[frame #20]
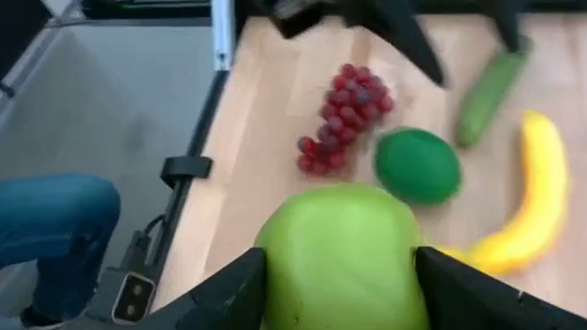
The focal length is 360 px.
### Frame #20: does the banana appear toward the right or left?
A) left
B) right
B) right

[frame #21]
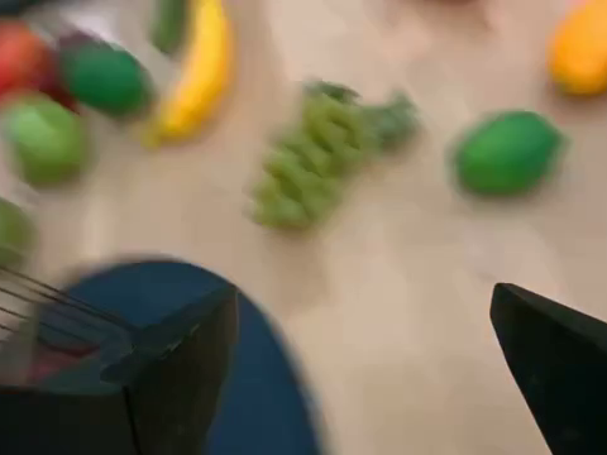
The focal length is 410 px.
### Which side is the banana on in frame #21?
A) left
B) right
A) left

